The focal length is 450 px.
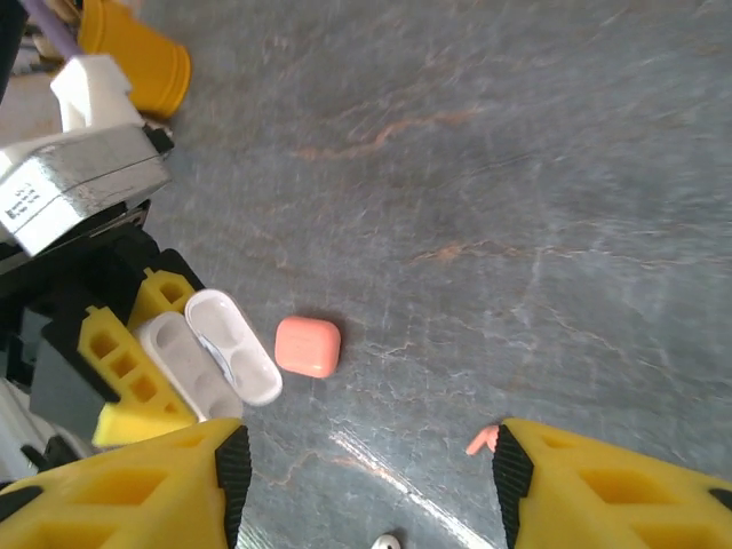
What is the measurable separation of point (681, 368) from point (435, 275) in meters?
0.156

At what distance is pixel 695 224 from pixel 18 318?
1.081 feet

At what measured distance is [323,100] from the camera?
1.307ft

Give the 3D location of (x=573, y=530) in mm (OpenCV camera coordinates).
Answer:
(27, 35, 59)

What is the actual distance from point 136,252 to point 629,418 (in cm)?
27.2

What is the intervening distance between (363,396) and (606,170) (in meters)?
0.229

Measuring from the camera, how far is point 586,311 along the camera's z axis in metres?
0.268

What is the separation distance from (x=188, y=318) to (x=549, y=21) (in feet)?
0.969

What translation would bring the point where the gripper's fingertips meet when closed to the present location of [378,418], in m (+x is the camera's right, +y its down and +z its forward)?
(0.005, 0.075, 0.241)

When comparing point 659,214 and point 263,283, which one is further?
point 263,283

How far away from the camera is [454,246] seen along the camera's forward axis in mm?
318

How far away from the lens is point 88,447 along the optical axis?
20.96 inches

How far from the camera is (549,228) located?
0.285 m

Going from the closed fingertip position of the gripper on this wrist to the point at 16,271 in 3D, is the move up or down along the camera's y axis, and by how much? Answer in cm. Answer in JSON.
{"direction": "up", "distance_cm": 3.5}

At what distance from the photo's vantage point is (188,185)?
19.24 inches

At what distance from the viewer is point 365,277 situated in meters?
0.354

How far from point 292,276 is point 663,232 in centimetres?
27.6

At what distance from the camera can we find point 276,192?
1.364 ft

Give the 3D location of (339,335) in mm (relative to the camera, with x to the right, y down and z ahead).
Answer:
(-25, 51, 351)

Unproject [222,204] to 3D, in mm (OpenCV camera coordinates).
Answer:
(-151, -68, 455)

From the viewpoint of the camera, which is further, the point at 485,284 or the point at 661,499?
the point at 485,284

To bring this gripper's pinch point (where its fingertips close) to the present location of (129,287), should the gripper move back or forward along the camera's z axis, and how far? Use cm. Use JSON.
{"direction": "forward", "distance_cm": 10.2}

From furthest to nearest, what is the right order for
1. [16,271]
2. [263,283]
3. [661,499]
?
[263,283] > [16,271] > [661,499]

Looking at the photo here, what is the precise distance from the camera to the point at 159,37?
0.488 m

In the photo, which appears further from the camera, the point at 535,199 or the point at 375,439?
the point at 375,439

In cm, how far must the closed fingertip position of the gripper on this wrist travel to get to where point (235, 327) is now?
12.5

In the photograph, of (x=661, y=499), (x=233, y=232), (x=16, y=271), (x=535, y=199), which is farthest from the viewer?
(x=233, y=232)
